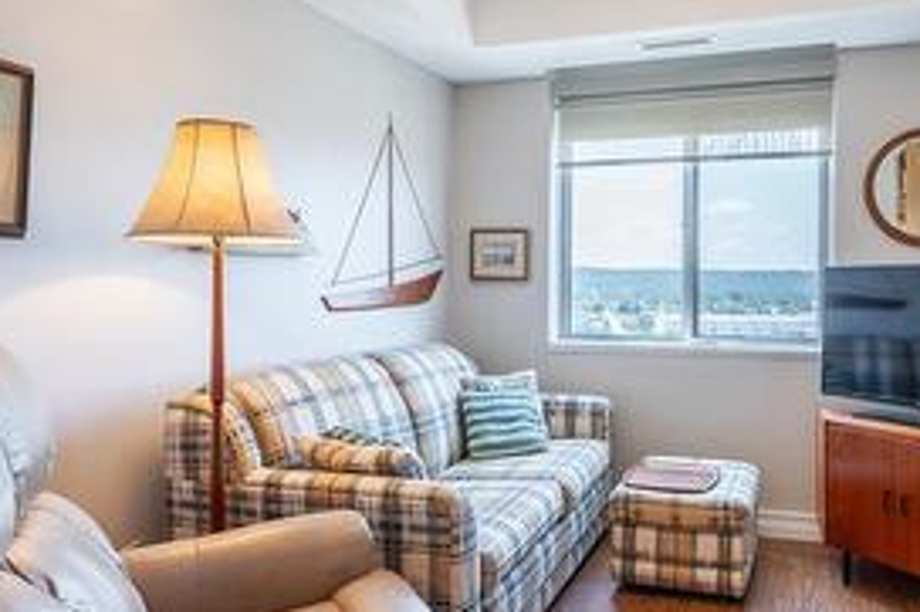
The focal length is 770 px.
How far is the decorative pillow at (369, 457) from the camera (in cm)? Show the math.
Endpoints: (297, 450), (421, 460)
Real size ≈ 36.6 cm
Size in pixels = √((421 - 297)² + (460 - 450)²) = 124 px
Depth = focal length × real size / size in pixels = 770 × 36.6 / 124 = 227.3 cm
